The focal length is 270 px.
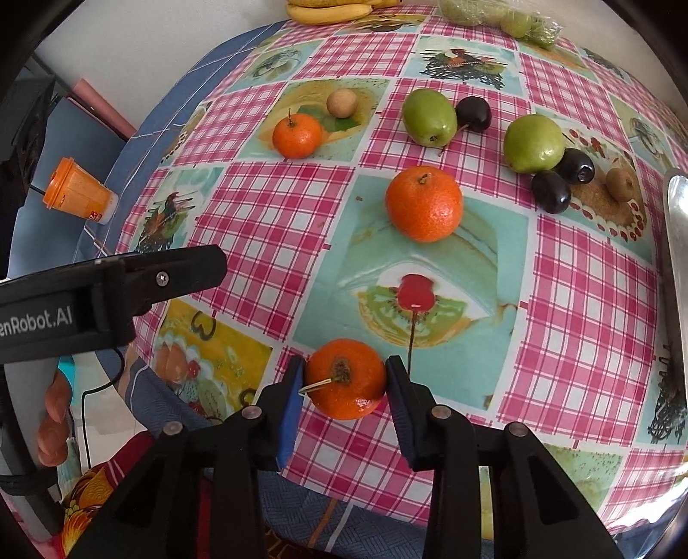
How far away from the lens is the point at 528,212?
0.406 ft

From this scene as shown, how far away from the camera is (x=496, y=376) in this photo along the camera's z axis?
0.362ft

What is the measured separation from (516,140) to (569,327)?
0.110m

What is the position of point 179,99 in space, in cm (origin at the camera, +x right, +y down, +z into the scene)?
(-30.8, -36.9, 31.9)

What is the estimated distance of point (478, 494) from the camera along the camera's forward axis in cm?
4.2

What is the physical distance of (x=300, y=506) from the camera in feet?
0.357

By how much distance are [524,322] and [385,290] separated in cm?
7.7

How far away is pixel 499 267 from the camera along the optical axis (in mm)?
122

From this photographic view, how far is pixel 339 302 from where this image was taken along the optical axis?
14.3cm

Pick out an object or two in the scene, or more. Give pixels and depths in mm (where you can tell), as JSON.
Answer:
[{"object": "small brown fruit", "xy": [619, 184]}, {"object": "dark plum", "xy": [473, 113], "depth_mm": 130}, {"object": "checked tablecloth", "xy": [267, 224], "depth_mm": 170}, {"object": "green fruit", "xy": [428, 117], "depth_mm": 124}, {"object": "orange cup", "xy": [77, 196]}, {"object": "larger orange", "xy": [424, 203], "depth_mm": 110}]

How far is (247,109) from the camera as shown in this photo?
0.223 m

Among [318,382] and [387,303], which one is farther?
[387,303]

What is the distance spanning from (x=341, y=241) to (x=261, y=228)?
0.195 ft

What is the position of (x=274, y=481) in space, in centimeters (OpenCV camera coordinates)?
(-3.9, 10.7, 12.1)

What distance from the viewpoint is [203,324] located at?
0.544 ft

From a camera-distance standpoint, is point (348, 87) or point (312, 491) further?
point (348, 87)

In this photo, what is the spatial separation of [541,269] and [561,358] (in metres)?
0.050

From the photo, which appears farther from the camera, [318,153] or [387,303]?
[318,153]
